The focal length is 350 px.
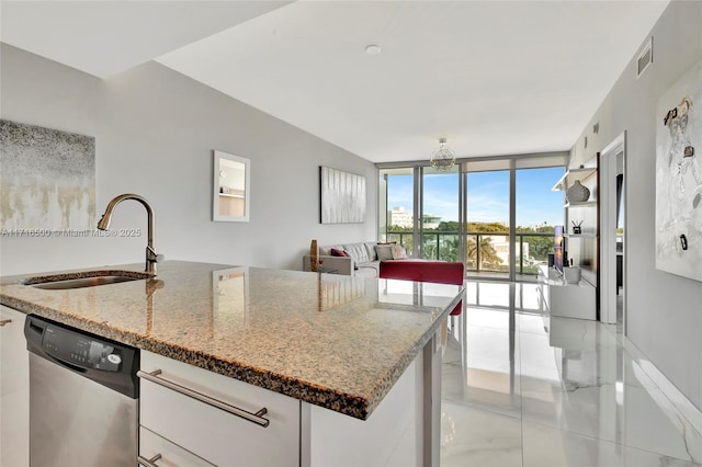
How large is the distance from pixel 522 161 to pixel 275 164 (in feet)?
16.3

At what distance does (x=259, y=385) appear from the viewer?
0.62m

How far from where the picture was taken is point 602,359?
2.85m

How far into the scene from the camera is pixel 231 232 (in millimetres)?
3953

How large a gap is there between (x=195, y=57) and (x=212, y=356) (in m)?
3.11

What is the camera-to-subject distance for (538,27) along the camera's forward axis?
255 centimetres

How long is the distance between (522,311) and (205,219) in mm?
3991

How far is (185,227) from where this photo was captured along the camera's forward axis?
3.40 meters

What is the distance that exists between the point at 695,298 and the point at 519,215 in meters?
5.25

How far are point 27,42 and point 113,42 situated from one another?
20.9 inches

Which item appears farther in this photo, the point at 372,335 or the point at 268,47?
the point at 268,47

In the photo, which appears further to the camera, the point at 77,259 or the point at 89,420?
the point at 77,259

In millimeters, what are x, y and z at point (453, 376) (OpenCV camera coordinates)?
(752, 1049, 2561)

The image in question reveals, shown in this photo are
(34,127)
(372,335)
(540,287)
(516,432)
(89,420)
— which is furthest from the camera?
(540,287)

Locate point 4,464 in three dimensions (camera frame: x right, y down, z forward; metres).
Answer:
(-1.22, 0.81, 1.23)

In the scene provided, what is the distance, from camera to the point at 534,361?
2840 mm

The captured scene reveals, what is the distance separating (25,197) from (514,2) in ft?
11.3

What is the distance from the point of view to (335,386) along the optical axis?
0.56 m

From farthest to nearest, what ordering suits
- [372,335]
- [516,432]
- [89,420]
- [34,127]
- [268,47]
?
[268,47], [34,127], [516,432], [89,420], [372,335]

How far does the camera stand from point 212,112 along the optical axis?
3.68 metres

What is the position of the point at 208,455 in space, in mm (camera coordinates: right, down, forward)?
(-295, 461, 726)

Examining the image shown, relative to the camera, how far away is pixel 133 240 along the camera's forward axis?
117 inches

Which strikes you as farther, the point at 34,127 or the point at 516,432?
the point at 34,127
